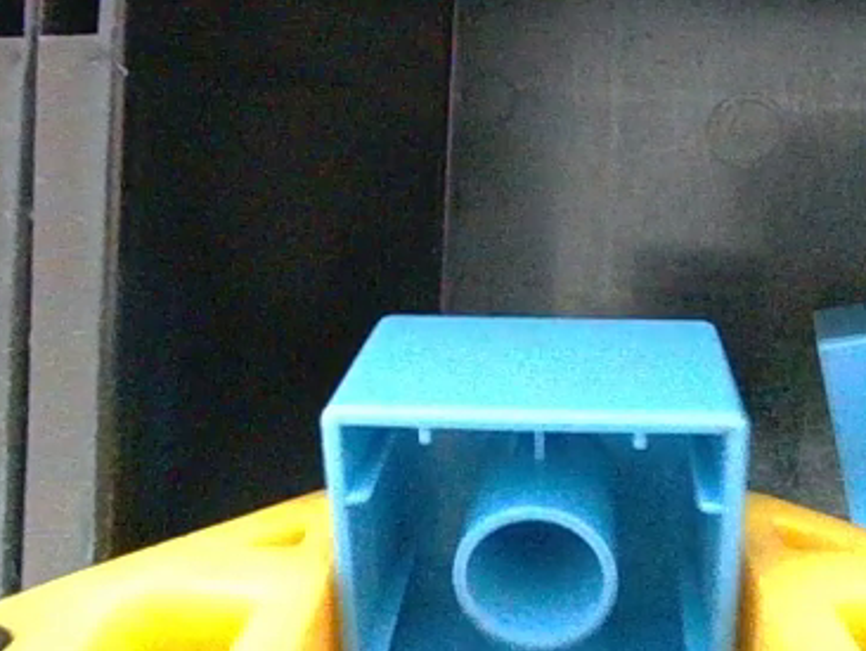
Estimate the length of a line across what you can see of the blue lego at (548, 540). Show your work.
Actual span ≈ 3.1 cm
Endpoints: (337, 540), (739, 540)
Apparent span = 739 - 337 = 402 px
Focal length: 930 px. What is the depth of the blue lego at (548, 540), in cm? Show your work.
Distance = focal length · actual span / apparent span = 930 · 3.1 / 402 = 7.2 cm
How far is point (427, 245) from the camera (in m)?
0.147
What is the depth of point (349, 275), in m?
0.123
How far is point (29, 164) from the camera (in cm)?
8.5
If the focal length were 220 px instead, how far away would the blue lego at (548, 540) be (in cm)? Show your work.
Distance = focal length · actual span / apparent span = 220 · 3.1 / 402 = 1.7 cm
